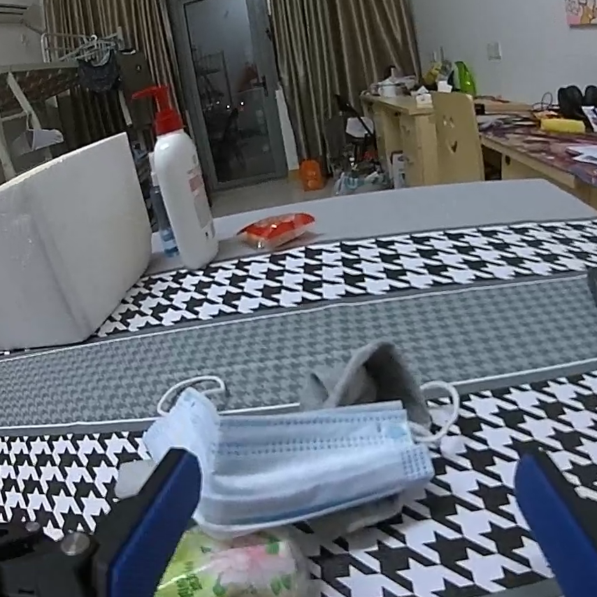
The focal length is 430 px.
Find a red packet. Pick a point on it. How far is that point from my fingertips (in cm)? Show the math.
Where the fingertips would meet: at (360, 453), depth ~ 12.9 cm
Red packet: at (279, 227), depth ~ 42.8 cm
Ahead = object depth - fingertip depth = 42.8 - 12.9 = 29.9 cm
Right of the fingertips ~ -8.0 cm
Down from the fingertips ~ -14.8 cm
Straight-line distance = sqrt(ahead**2 + right**2 + down**2) = sqrt(29.9**2 + (-8.0)**2 + (-14.8)**2) = 34.3 cm
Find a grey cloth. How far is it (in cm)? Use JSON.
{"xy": [377, 377], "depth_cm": 19.6}
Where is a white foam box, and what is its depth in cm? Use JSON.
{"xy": [56, 252], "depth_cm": 29.0}
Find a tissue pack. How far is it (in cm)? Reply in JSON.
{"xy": [224, 580], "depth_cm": 12.9}
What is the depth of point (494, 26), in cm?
169.7
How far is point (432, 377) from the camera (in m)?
0.248
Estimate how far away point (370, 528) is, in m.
0.172
